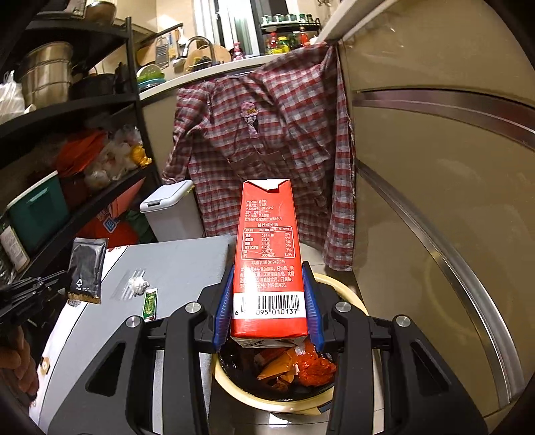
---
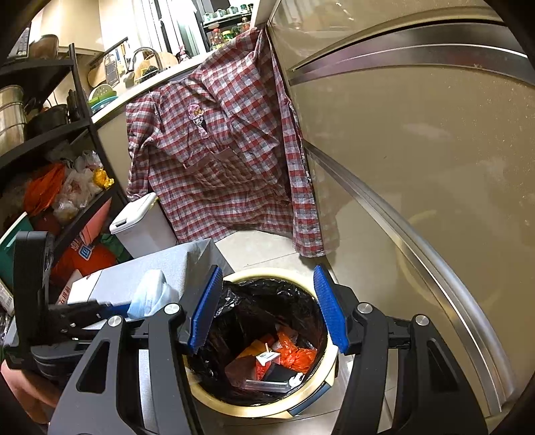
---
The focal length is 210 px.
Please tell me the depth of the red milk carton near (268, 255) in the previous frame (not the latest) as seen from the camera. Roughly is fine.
About 11 cm.
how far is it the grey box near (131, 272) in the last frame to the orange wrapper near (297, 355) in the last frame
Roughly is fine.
About 46 cm.
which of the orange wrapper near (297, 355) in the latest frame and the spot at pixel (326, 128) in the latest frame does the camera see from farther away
The orange wrapper near (297, 355) in the latest frame.
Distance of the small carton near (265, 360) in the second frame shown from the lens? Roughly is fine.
About 37 cm.
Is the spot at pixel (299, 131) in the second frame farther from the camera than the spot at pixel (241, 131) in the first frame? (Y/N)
N.
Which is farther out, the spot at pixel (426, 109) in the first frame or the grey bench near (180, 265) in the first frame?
The grey bench near (180, 265) in the first frame.
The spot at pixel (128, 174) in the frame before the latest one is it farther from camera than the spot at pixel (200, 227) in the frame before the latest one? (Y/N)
N.
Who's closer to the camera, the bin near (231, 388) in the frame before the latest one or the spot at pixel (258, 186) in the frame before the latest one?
The spot at pixel (258, 186) in the frame before the latest one.
